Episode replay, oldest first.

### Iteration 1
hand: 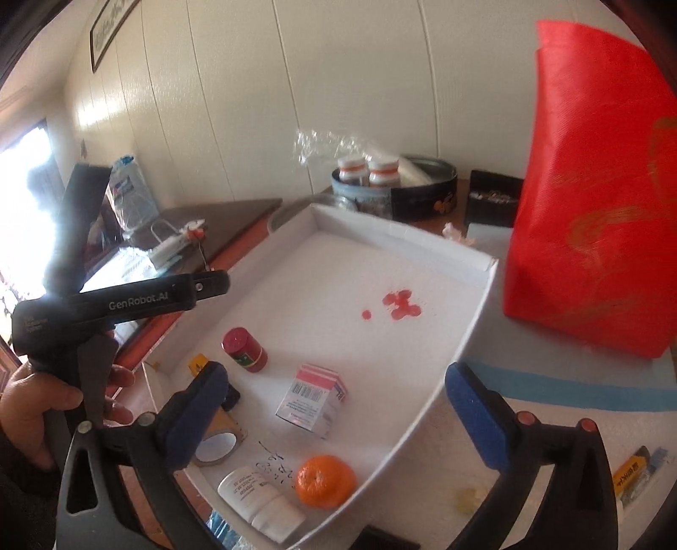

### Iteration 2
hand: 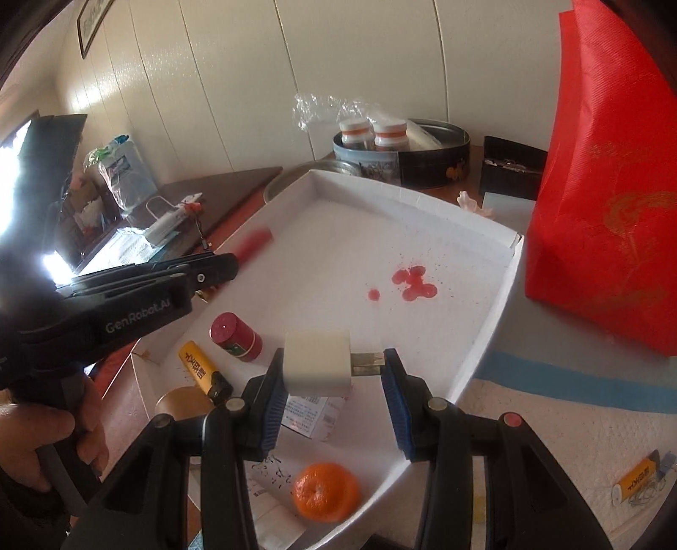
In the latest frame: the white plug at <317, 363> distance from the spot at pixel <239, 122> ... 89.0 cm
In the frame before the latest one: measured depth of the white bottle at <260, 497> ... 12.5 cm
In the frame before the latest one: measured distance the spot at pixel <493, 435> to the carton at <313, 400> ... 13.1 cm
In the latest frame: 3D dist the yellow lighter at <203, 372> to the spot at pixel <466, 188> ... 42.8 cm
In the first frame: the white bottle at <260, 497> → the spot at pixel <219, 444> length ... 7.6 cm
